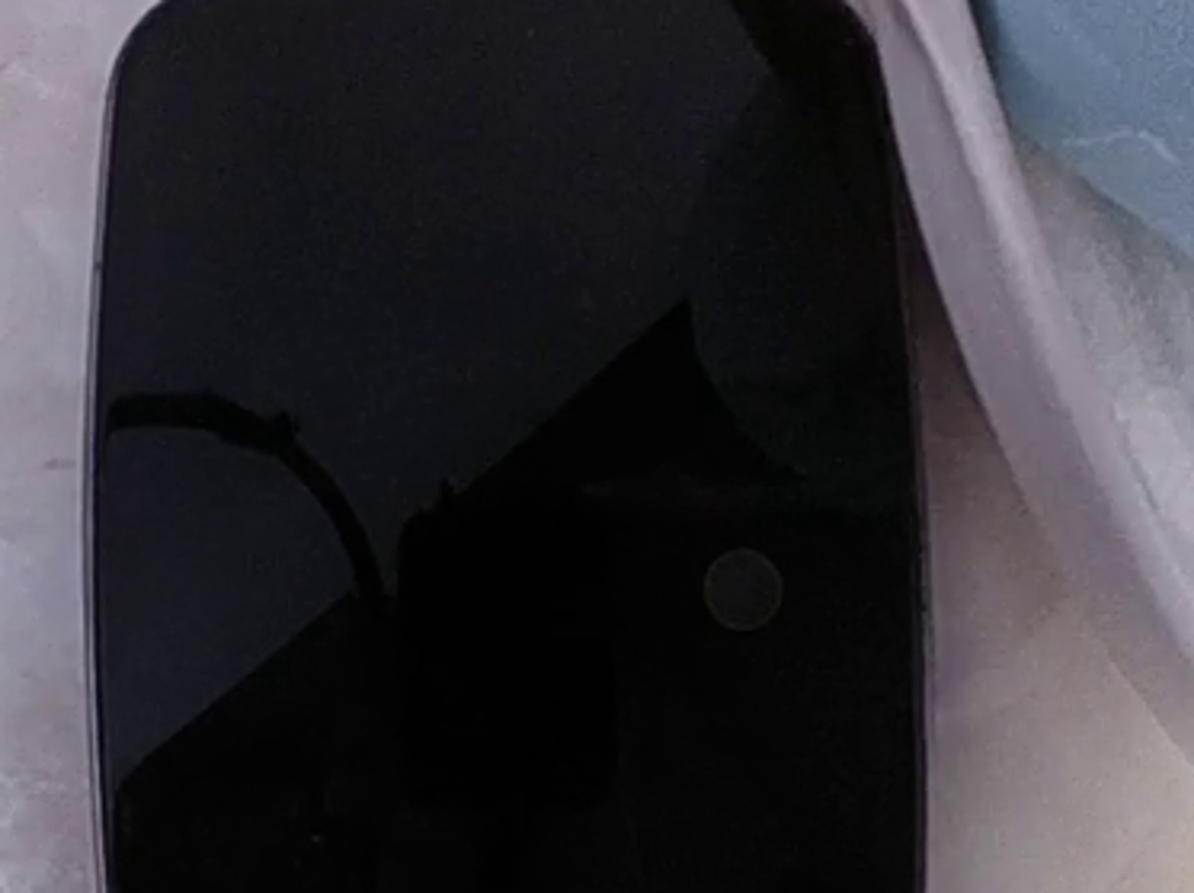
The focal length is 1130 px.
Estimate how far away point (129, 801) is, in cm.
8.4
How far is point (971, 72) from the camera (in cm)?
7.8
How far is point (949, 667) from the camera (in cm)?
10.0
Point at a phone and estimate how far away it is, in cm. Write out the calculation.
Position in the image: (510, 612)
Endpoints: (91, 630), (920, 630)
Size in the image = 920 - 91 = 829 px
Real size: about 6.5 cm
Depth = focal length * real size / size in the image = 1130 * 6.5 / 829 = 8.9 cm
